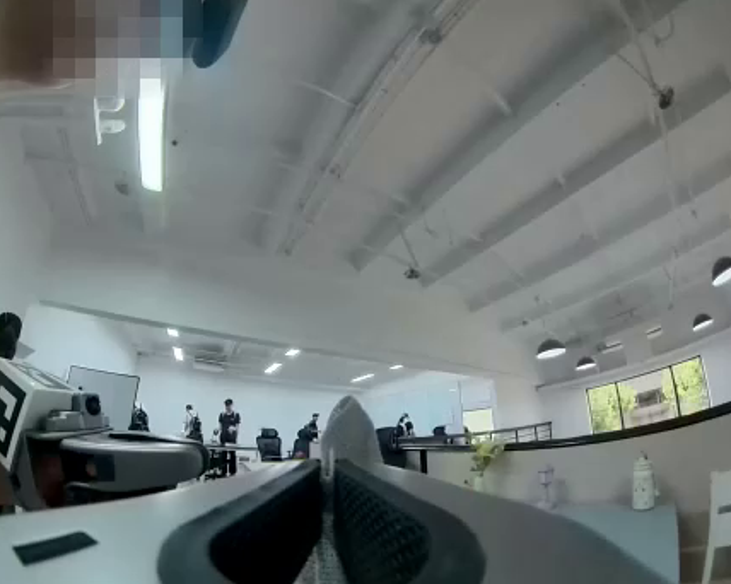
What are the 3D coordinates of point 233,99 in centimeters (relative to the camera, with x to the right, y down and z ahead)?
(-103.2, -163.9, 175.9)

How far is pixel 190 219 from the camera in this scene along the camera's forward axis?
8.928 feet

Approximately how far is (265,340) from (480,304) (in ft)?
13.717

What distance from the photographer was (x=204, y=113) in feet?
5.826

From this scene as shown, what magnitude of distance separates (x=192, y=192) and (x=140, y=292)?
125.7 centimetres

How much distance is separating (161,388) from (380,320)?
5269 mm

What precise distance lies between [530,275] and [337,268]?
352.5cm

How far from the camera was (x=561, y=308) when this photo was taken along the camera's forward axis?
4.793 meters

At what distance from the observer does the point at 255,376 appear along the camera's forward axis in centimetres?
531.8

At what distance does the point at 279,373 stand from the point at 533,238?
5707 mm

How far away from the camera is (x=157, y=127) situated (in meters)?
1.250

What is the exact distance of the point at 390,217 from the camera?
10.970 ft

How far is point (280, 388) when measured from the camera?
5.503m

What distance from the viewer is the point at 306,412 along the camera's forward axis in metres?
5.559

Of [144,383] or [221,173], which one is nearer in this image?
[221,173]

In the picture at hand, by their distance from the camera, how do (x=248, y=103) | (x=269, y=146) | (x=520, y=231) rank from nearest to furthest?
(x=248, y=103)
(x=269, y=146)
(x=520, y=231)

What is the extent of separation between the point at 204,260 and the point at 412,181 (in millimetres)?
2629

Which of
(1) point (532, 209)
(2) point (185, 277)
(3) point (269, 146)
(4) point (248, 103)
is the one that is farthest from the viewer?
(1) point (532, 209)

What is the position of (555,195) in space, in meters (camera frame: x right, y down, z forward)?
(2.506, -1.319, 3.018)

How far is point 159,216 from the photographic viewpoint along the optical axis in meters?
2.311

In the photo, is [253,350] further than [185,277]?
Yes

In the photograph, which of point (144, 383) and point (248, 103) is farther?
point (144, 383)

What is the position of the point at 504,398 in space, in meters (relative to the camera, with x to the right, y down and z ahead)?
(3.120, 2.244, 5.082)
